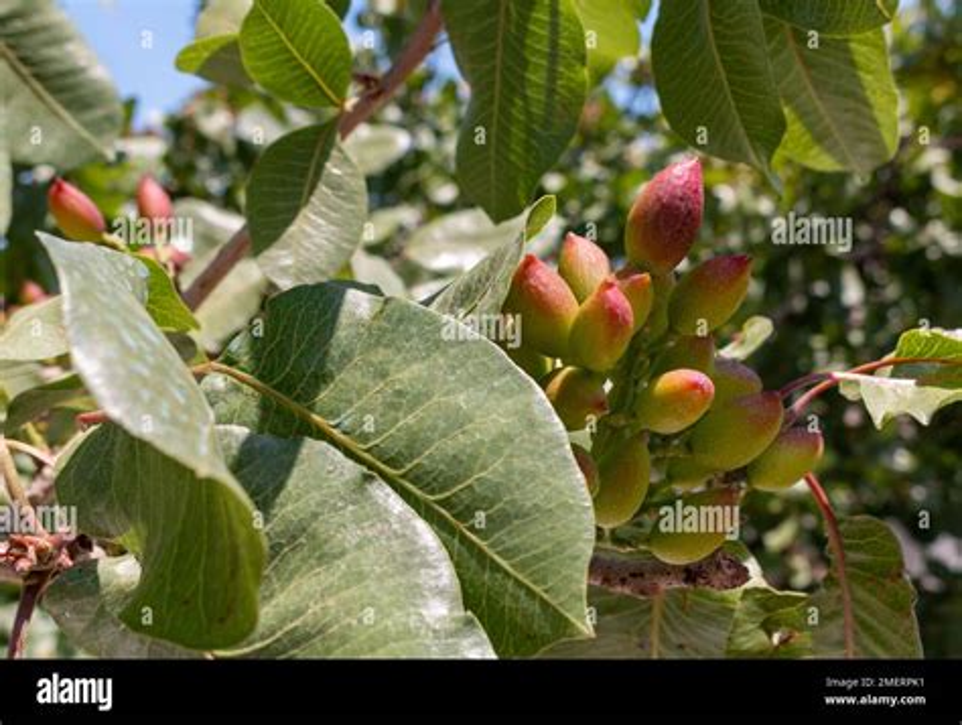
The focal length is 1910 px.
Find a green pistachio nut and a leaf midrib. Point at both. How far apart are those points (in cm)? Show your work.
Green pistachio nut: at (542, 307), depth: about 35.8 cm
Leaf midrib: at (382, 472), depth: about 33.4 cm
Gap across the image: about 4.1 cm
Depth gap = 35.8 - 33.4 = 2.4 cm
Distance = sqrt(gap across the image^2 + depth gap^2) = sqrt(4.1^2 + 2.4^2) = 4.8 cm
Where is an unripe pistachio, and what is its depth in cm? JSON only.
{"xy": [666, 218], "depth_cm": 37.1}
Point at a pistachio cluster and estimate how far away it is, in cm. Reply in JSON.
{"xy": [654, 370], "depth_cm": 37.6}
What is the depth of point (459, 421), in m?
0.326
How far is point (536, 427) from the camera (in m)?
0.319
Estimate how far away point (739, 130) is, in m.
0.404
